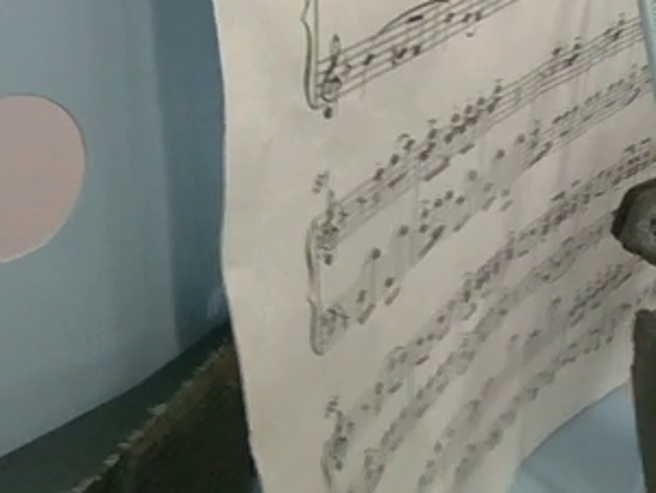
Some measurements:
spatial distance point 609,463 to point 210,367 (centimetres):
20
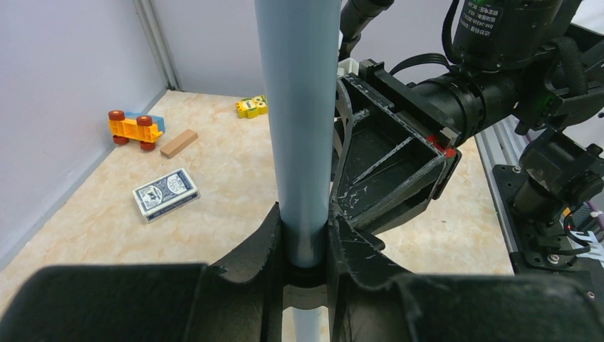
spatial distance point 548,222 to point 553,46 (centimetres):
34
